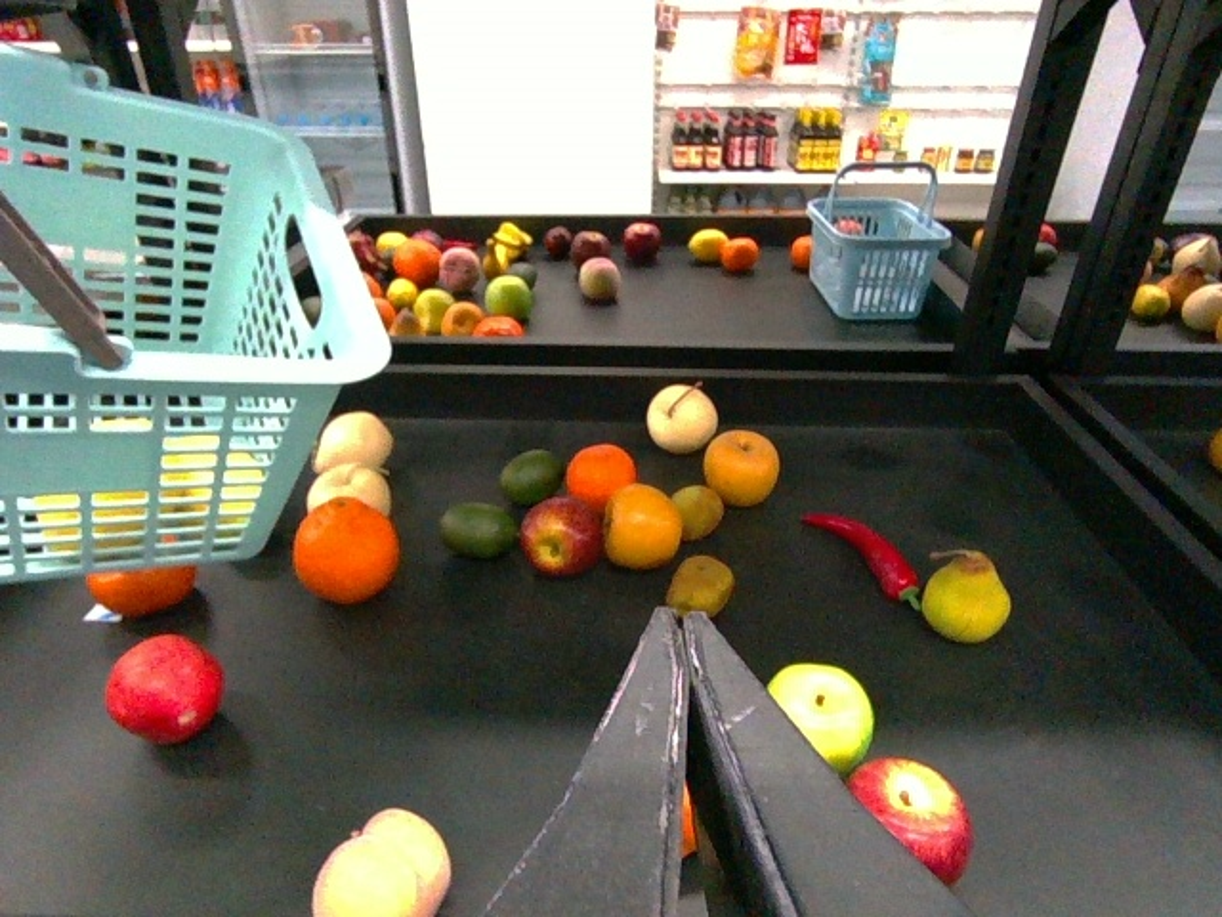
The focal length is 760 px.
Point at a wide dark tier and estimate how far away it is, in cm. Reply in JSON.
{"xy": [1068, 726], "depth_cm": 62.4}
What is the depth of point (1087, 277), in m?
1.058
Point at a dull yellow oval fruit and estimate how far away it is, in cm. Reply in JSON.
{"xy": [701, 583], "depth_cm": 71.5}
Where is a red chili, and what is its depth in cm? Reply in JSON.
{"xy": [888, 566], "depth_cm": 76.7}
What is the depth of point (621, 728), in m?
0.076
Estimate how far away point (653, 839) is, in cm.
6.2
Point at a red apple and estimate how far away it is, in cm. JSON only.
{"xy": [913, 812], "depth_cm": 48.2}
